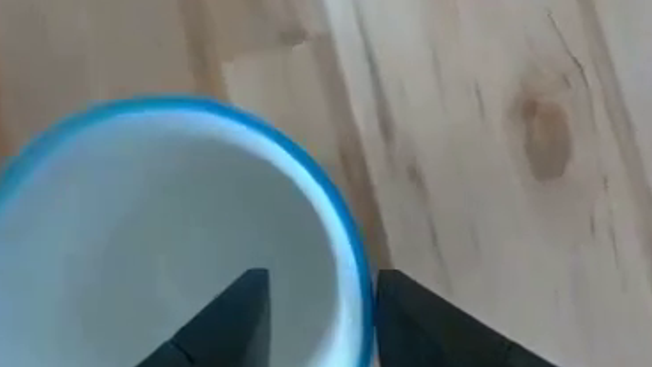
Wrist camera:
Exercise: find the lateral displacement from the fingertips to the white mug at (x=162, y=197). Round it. Left by 4 centimetres.
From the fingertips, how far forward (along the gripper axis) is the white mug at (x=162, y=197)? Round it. Roughly 3 centimetres.
